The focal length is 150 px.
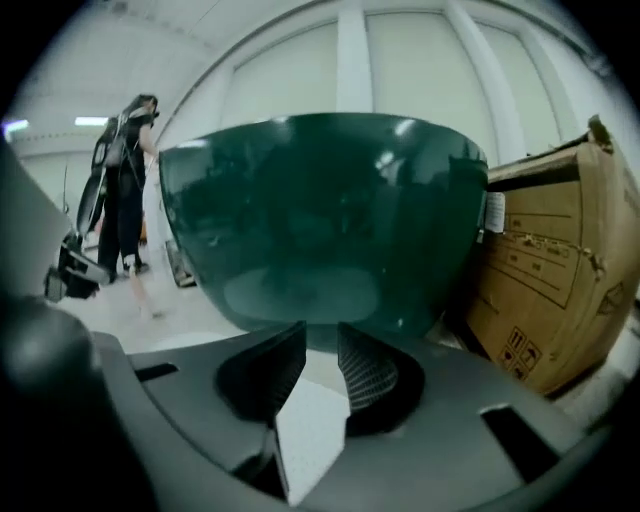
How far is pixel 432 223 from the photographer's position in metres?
0.237

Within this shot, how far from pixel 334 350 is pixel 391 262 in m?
0.301

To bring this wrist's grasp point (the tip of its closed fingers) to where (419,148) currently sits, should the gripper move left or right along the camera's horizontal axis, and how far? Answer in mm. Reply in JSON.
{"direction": "right", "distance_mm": 157}

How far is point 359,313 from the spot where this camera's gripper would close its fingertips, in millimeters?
251

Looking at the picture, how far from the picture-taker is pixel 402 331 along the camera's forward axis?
0.333 m

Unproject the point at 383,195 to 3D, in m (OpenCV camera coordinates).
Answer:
(0.103, -0.091, 0.236)

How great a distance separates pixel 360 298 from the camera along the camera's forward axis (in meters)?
0.307

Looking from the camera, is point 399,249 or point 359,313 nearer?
point 399,249

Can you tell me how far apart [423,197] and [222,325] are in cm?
69.4

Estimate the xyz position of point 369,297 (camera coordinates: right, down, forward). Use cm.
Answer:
(10.0, 10.0, 30.3)

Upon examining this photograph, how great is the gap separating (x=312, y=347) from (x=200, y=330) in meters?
0.408

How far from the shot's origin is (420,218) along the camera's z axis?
23.8 cm

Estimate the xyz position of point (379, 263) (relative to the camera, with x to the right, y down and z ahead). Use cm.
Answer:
(10.8, 2.6, 27.3)

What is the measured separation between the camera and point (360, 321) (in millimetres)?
329

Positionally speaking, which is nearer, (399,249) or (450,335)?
(399,249)

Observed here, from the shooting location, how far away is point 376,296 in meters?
0.300

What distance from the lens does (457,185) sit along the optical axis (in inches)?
7.60

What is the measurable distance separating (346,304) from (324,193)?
23.2 cm

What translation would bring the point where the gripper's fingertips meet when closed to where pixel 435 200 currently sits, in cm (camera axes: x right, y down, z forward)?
(20.6, -14.0, 11.6)

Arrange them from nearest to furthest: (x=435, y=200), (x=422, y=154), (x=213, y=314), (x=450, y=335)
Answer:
(x=422, y=154) < (x=435, y=200) < (x=450, y=335) < (x=213, y=314)

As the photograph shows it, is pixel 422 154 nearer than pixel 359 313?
Yes

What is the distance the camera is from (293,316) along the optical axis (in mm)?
359

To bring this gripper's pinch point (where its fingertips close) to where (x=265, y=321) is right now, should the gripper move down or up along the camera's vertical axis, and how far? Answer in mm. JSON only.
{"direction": "down", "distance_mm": 152}

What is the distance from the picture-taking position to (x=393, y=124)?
19.0cm

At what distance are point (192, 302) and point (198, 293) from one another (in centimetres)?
9.8

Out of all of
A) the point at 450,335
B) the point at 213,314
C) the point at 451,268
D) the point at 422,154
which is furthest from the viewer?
the point at 213,314

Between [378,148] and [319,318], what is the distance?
0.366m
